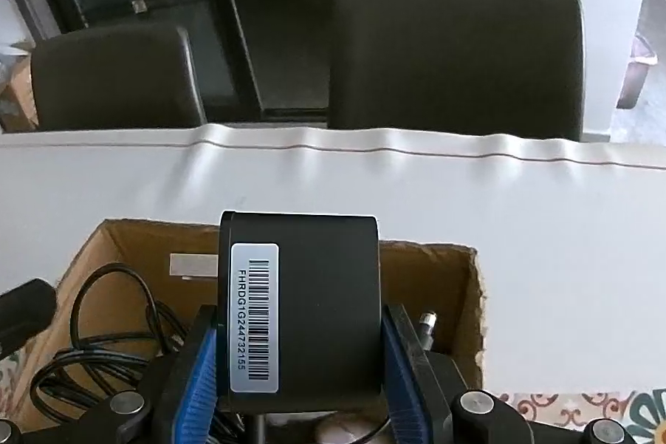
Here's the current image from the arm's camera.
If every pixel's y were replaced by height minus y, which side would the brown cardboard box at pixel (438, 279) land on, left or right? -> right
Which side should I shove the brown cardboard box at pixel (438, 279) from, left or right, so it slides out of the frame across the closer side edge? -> left
